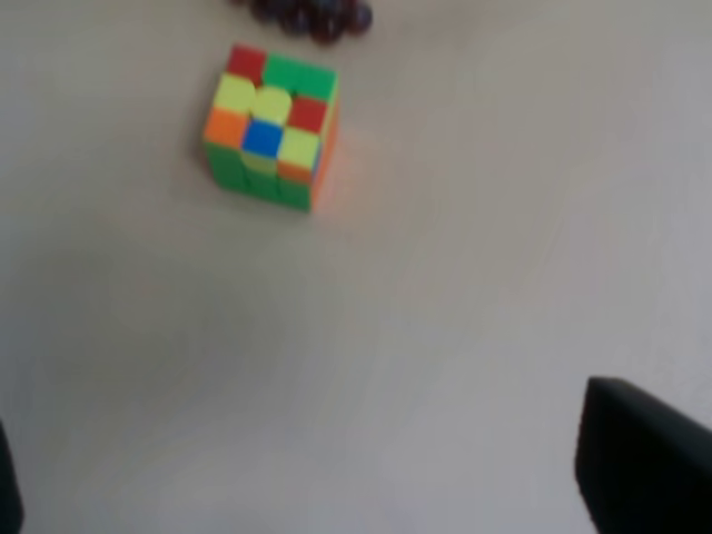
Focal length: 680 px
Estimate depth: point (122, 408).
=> 14.1 inches.
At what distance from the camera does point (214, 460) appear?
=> 13.8 inches.
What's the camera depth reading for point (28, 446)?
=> 13.9 inches.
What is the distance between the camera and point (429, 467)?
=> 13.7 inches.
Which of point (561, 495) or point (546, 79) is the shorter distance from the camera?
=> Point (561, 495).
